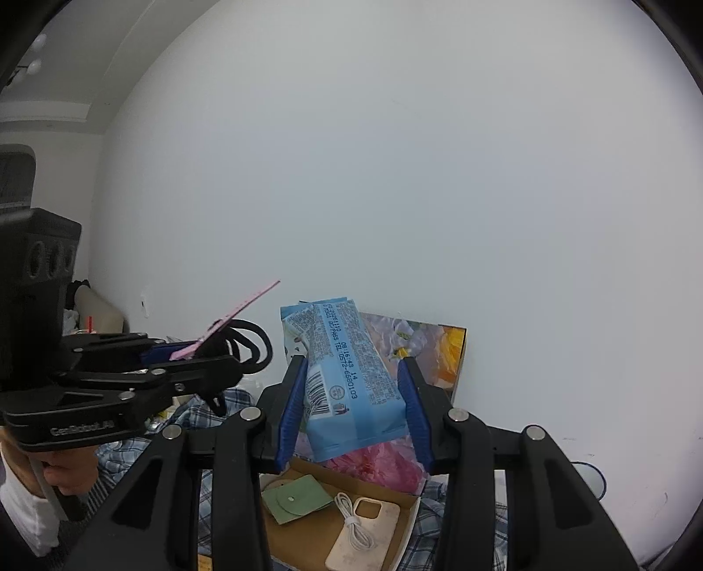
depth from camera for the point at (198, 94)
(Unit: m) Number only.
0.630
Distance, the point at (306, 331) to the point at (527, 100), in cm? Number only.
48.8
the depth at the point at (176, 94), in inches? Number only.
27.6
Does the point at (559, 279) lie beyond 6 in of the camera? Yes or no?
Yes.
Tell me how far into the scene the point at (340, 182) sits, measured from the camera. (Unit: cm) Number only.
45.0
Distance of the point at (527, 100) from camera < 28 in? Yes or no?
Yes.
